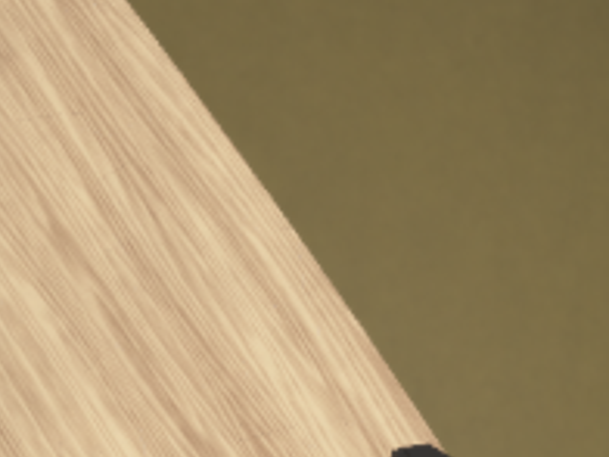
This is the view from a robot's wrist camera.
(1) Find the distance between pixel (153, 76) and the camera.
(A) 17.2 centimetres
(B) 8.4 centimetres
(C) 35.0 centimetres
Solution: (C) 35.0 centimetres
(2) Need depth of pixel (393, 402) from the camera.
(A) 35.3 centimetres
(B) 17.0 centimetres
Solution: (A) 35.3 centimetres
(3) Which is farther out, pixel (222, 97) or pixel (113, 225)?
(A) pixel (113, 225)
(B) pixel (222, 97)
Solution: (B) pixel (222, 97)
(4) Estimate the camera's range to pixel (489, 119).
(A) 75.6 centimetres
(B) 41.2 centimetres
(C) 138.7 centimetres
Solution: (C) 138.7 centimetres
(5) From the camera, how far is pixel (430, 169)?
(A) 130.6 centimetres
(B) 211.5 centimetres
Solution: (A) 130.6 centimetres
